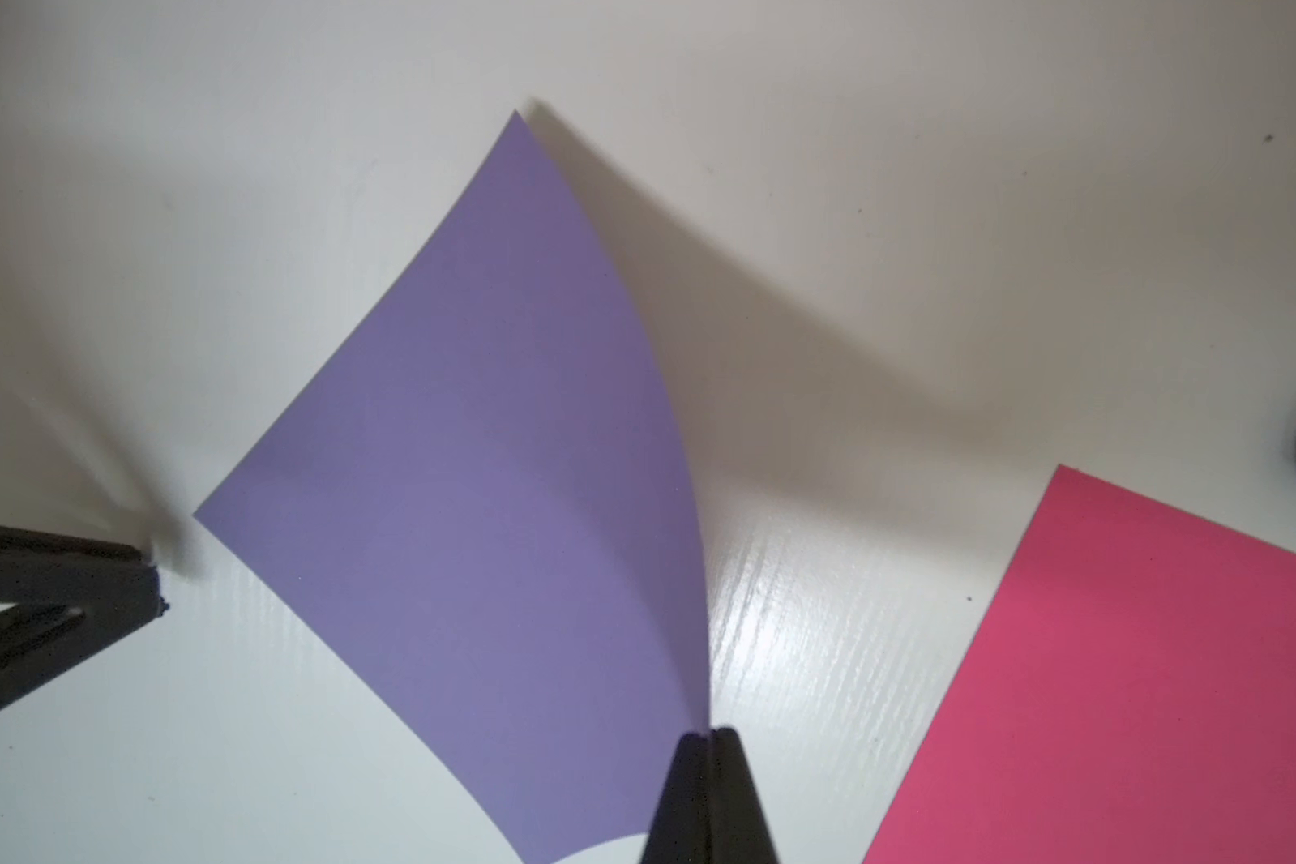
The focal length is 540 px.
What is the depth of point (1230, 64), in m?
0.117
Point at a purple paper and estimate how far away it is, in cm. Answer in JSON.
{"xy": [460, 507], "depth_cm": 14.9}
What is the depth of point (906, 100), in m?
0.123
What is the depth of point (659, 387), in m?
0.139
